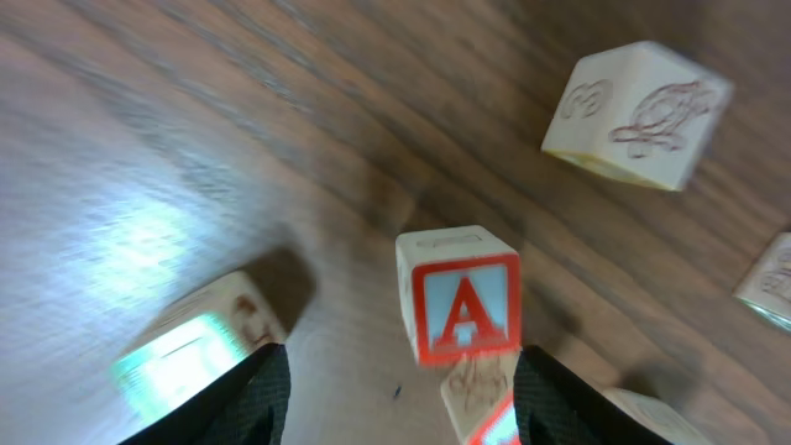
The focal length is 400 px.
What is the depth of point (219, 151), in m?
0.117
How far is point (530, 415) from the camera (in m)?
0.084
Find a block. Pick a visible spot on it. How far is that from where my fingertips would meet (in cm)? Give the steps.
Where the fingertips would meet: at (394, 365), depth ≈ 9.5 cm
Block: at (644, 100), depth ≈ 10.1 cm
Ahead = object depth - fingertip depth = 10.1 - 9.5 = 0.6 cm
Right of the fingertips ≈ 6.4 cm
Down from the fingertips ≈ -6.5 cm
Distance = √(ahead² + right² + down²) = √(0.6² + 6.4² + (-6.5)²) = 9.1 cm
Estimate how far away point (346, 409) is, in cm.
14.3
